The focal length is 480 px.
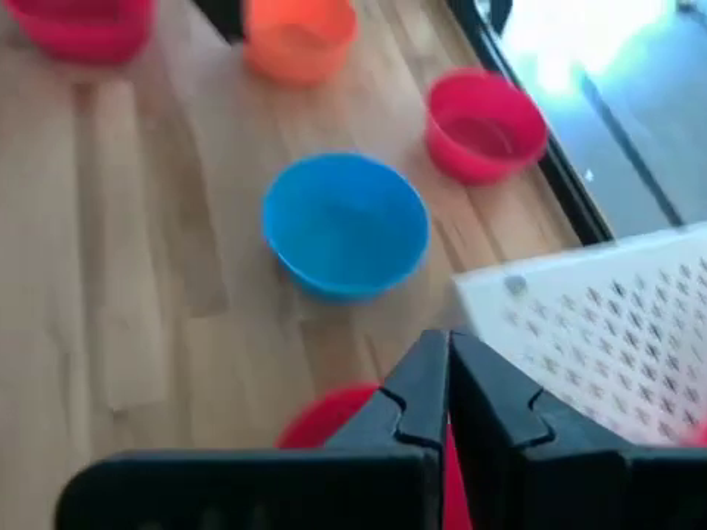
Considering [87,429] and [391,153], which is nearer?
[87,429]

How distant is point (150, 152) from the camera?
39.6 cm

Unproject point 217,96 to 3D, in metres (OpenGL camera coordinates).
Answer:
(-0.120, 0.150, -0.438)

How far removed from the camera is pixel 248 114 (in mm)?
434

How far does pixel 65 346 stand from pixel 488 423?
314 millimetres

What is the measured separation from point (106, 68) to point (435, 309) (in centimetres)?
34.8

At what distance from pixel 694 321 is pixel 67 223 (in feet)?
1.300

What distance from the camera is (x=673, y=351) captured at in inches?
8.17

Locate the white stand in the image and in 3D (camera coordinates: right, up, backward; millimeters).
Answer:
[647,339], at (138, -35, -208)

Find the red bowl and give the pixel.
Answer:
(330, 420)

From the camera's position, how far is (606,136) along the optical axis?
190.4 cm

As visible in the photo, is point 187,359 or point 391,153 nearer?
point 187,359

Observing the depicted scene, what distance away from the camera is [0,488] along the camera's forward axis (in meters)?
0.272

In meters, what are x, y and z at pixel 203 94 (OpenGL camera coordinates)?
(-0.131, 0.151, -0.436)

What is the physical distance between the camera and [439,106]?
17.61 inches

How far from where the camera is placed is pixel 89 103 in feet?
1.339

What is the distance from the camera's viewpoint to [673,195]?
1.806m

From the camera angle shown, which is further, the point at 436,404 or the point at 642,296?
the point at 642,296

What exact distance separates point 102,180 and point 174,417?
19.0cm
